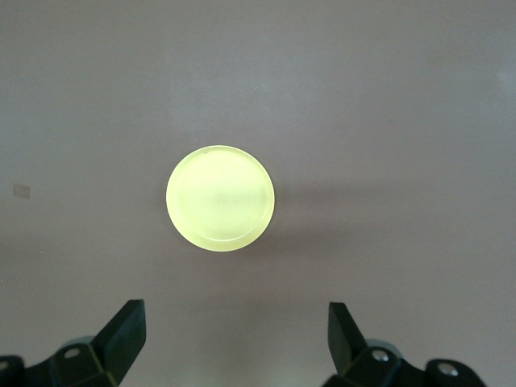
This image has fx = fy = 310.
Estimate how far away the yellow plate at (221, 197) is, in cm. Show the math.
Real size ≈ 18.8 cm
Opposite edges: (166, 198), (274, 198)
Size in pixels = 274 − 166 = 108 px
Distance = focal length × real size ÷ size in pixels = 310 × 18.8 ÷ 108 = 54.0 cm
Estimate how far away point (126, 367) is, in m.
0.128
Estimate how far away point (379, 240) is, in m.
0.566
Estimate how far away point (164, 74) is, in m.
0.518
